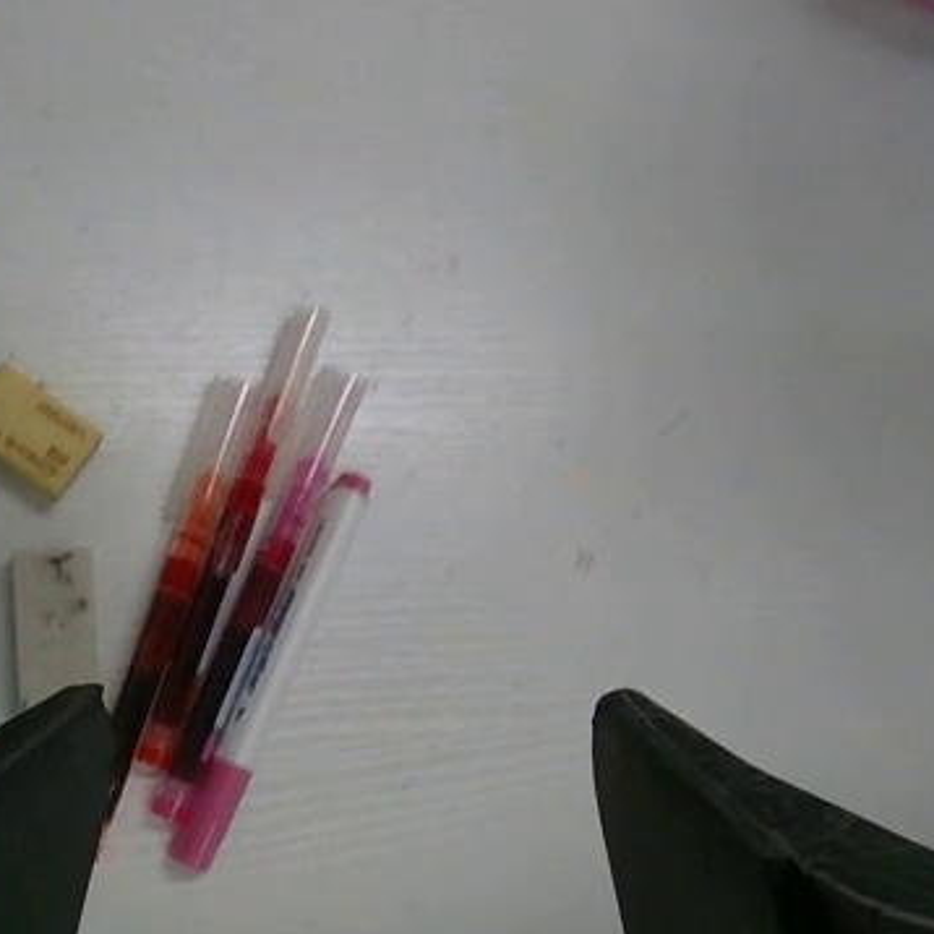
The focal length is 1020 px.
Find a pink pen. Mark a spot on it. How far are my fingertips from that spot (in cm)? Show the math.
Where the fingertips would meet: pixel (347, 708), depth: about 14.9 cm
Pink pen: pixel (337, 392), depth: about 31.0 cm
Ahead = object depth - fingertip depth = 31.0 - 14.9 = 16.1 cm
Right of the fingertips: about -0.9 cm
Down from the fingertips: about -7.8 cm
Straight-line distance = sqrt(ahead^2 + right^2 + down^2) = sqrt(16.1^2 + (-0.9)^2 + (-7.8)^2) = 17.9 cm
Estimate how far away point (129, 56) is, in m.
0.30
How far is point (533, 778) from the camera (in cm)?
32.2
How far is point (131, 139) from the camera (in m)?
0.30
